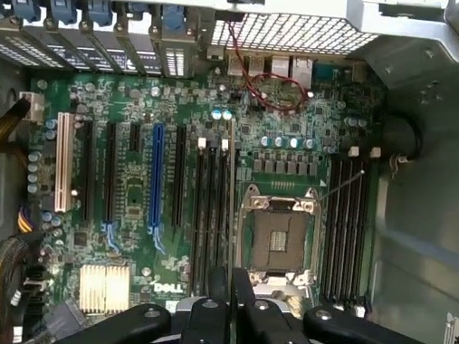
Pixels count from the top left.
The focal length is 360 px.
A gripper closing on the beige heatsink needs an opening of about 1.7in.
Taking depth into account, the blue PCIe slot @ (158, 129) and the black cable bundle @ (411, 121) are 8.4in apart.
